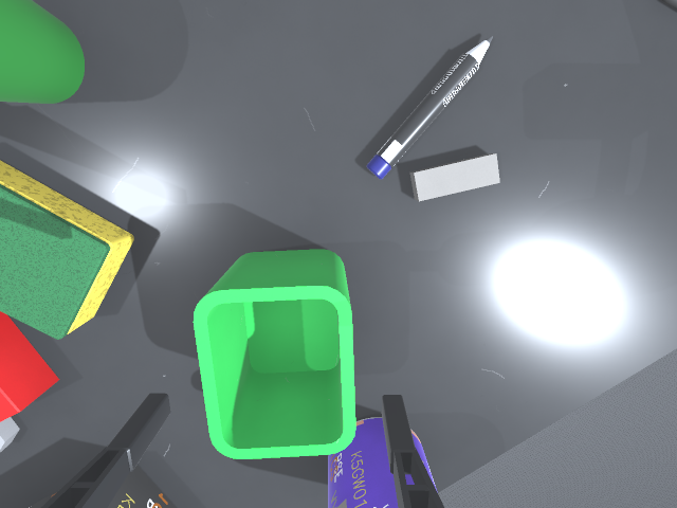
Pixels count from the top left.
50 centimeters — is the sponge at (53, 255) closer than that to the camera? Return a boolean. True
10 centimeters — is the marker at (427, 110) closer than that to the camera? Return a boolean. False
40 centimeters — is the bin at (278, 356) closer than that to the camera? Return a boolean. True
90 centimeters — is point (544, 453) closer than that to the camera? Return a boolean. False
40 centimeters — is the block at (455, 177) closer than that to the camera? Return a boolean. True
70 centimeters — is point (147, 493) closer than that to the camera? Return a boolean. True
